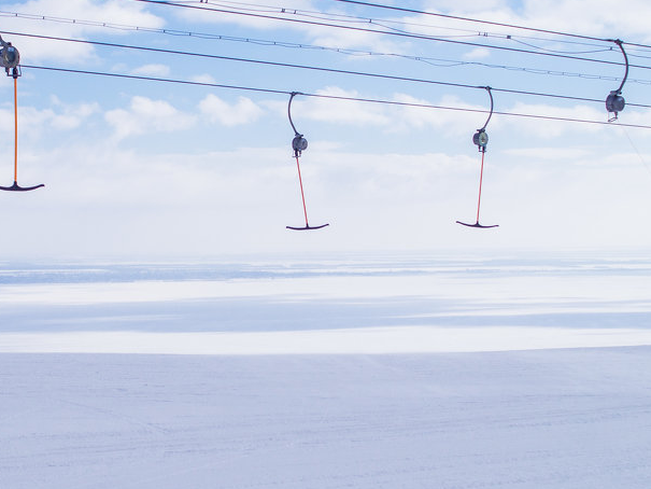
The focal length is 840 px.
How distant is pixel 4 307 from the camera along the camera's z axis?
40058mm

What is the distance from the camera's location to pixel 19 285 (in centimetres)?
5847

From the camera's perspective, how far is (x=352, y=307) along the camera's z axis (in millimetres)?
43276

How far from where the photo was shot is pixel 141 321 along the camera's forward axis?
34307 millimetres

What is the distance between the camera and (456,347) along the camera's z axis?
86.3 ft

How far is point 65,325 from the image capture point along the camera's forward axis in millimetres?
31529

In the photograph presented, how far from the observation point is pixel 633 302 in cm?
4868

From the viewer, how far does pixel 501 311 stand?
41.0 meters

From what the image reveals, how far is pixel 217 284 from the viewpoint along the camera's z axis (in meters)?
63.1
